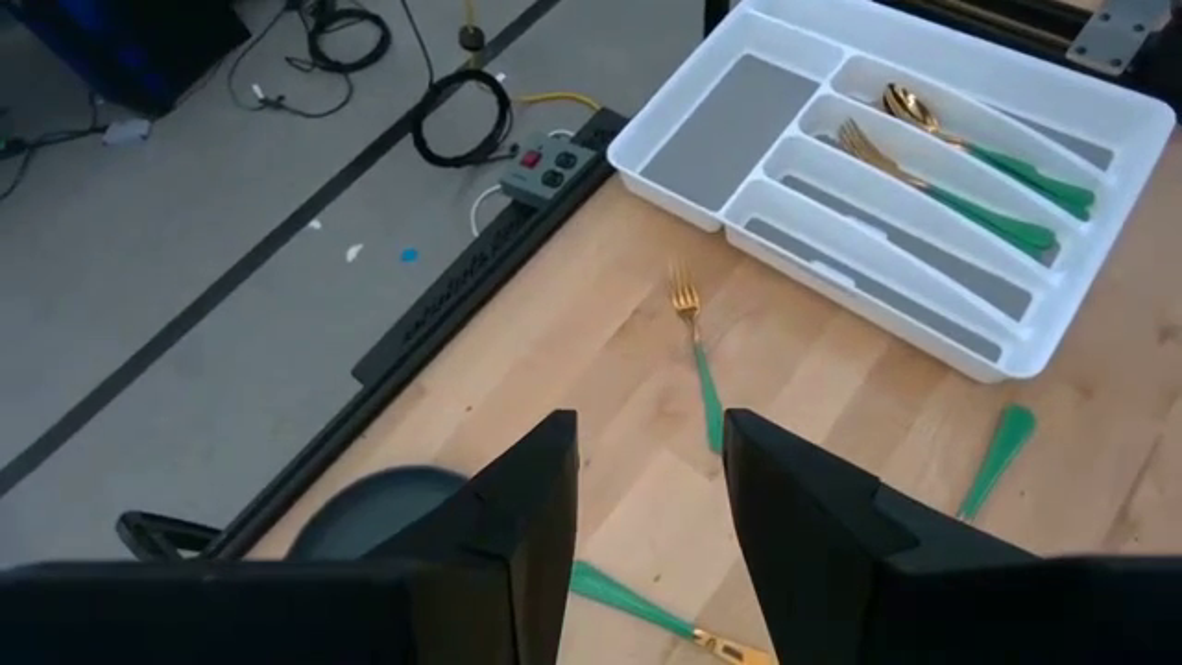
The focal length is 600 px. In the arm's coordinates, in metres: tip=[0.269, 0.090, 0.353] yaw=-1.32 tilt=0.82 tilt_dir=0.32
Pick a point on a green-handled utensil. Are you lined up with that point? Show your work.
Green-handled utensil: pixel (593, 584)
Where the gripper would land, going straight down: (650, 590)
Gap right in the picture ≈ -0.042 m
Gap up in the picture ≈ 0.005 m
Picture right, in the arm's axes = (cos(yaw), sin(yaw)) = (cos(-1.32), sin(-1.32)) = (0.248, -0.969)
Picture up, in the arm's axes = (-sin(yaw), cos(yaw)) = (0.969, 0.248)
Move = gap right × picture right + gap up × picture up = -0.042 × (0.248, -0.969) + 0.005 × (0.969, 0.248) = (-0.006, 0.042) m
Goal = tip + move = (0.269, 0.090) + (-0.006, 0.042) = (0.263, 0.132) m
Distance to move = √((-0.006)² + 0.042²) = 0.042 m
Lined up (within 0.02 m)? 0.042 ≥ 0.02, so no
